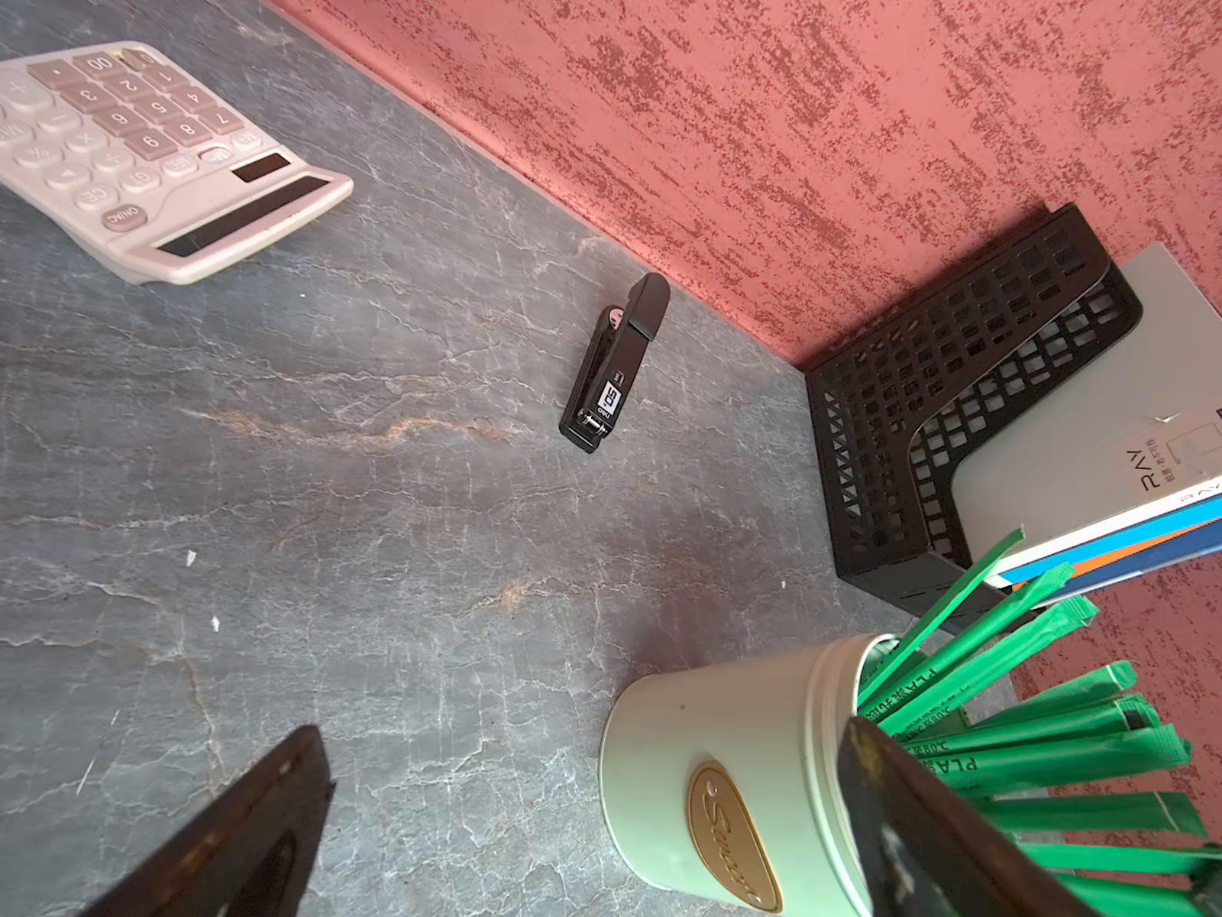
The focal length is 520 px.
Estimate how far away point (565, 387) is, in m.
0.396
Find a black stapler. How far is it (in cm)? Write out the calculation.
Pixel: (625, 329)
Edges: (574, 443), (651, 273)
Span in the image = √((651 − 574)² + (443 − 273)²) = 187 px
Real span ≈ 14.8 cm
Distance = focal length × real span / span in the image = 520 × 14.8 / 187 = 41.2 cm
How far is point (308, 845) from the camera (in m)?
0.088
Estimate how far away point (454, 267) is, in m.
0.376
